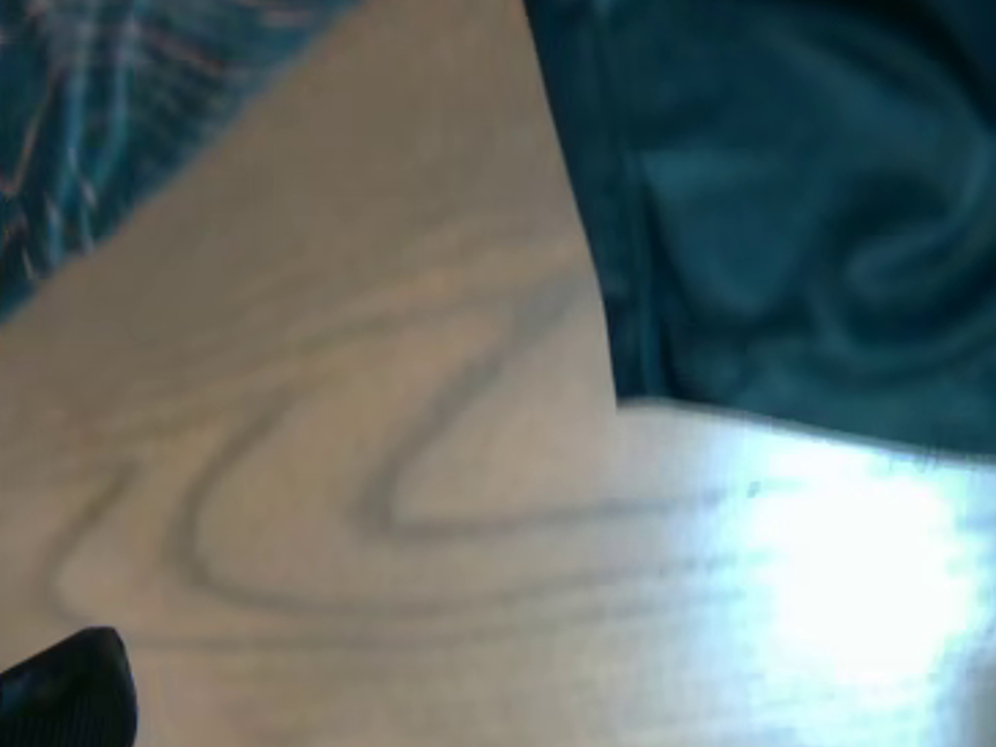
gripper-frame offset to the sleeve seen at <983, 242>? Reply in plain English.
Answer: About 8.6 cm to the right, 2.0 cm up and 10.7 cm forward.
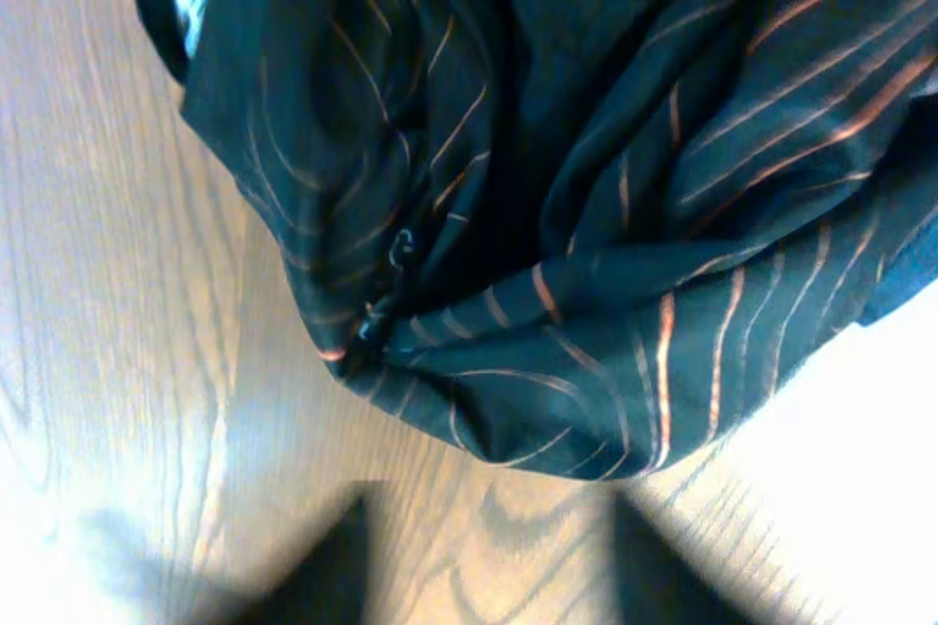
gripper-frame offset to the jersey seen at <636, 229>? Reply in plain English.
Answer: About 3.6 cm to the right, 3.2 cm up and 6.4 cm forward.
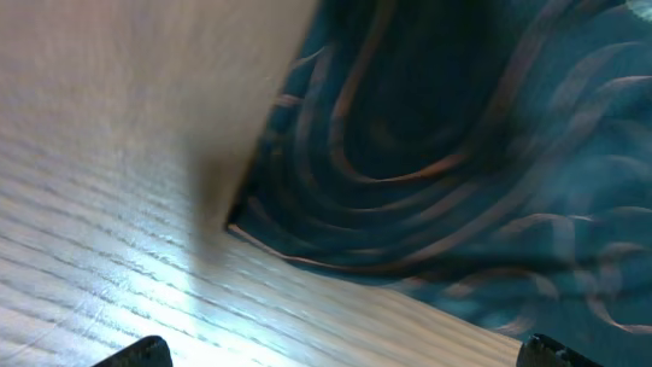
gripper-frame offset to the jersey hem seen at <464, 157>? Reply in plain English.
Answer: About 5.0 cm to the right, 2.2 cm up and 8.8 cm forward.
